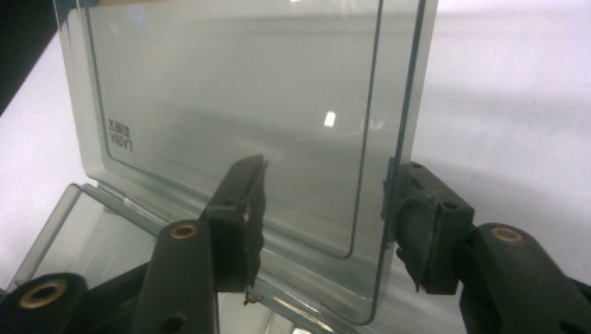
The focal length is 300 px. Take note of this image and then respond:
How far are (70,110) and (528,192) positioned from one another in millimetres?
399

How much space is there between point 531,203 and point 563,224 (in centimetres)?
1.2

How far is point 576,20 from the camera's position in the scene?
0.456 ft

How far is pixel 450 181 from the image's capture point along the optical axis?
0.14 m

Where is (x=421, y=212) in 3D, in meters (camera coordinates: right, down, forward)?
(0.033, 0.012, 0.079)

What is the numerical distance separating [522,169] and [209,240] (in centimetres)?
12.9

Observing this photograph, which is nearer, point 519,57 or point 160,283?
point 160,283

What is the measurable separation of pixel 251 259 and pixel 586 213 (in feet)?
0.41

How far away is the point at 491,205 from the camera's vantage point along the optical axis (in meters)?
0.13

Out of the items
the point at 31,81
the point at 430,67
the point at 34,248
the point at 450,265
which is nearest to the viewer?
the point at 450,265

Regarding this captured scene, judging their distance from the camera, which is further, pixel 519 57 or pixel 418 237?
pixel 519 57

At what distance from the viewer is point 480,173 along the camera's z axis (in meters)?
0.13

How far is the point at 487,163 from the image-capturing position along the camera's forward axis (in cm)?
13.2

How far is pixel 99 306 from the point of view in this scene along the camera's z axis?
0.06 m

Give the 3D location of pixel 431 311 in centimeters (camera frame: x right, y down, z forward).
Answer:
(5.5, 5.8, 12.1)

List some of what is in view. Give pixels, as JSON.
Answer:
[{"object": "lid", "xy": [239, 105]}]

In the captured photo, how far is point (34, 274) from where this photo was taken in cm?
18.3

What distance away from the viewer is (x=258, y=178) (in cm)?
9.2
